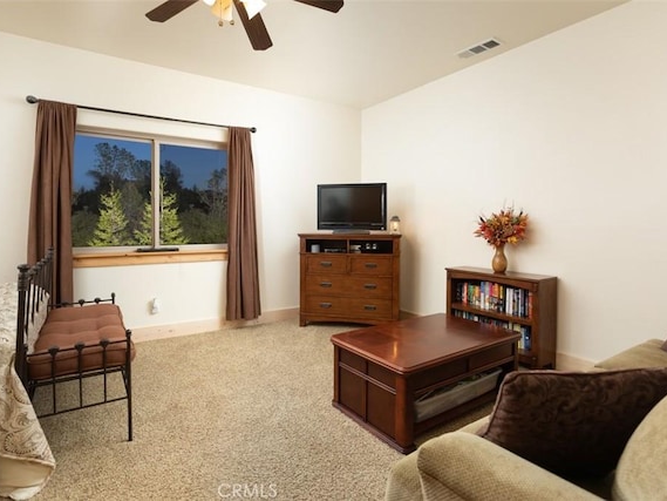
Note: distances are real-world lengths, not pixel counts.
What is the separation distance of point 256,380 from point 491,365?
1583 millimetres

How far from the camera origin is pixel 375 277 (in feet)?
13.3

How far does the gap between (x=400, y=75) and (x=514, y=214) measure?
1746mm

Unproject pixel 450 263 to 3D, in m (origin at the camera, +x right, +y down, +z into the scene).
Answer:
(1.18, 0.13, 3.88)

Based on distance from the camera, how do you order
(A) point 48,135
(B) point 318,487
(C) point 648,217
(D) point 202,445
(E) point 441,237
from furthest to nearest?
1. (E) point 441,237
2. (A) point 48,135
3. (C) point 648,217
4. (D) point 202,445
5. (B) point 318,487

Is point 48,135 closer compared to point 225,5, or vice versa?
point 225,5

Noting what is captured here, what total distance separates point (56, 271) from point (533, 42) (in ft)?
14.1

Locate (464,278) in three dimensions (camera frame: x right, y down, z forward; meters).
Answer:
(1.16, 0.25, 3.41)

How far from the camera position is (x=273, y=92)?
14.0 feet

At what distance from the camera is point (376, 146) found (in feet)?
15.6

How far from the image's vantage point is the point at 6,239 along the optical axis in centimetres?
307

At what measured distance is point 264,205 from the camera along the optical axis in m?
4.32

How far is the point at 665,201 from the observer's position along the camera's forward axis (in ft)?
8.14

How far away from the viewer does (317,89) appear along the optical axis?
13.9 ft

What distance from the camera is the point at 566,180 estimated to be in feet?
9.74

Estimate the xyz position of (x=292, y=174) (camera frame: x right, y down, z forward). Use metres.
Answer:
(-0.48, -0.89, 4.49)

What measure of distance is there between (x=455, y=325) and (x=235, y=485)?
163 cm

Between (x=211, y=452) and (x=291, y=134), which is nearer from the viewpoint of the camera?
(x=211, y=452)

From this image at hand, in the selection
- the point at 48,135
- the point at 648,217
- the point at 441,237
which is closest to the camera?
the point at 648,217

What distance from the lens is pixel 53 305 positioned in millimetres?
2971

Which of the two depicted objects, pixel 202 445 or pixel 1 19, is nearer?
pixel 202 445

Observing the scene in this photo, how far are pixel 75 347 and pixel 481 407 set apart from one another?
7.31 ft

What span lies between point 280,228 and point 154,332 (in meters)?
1.70
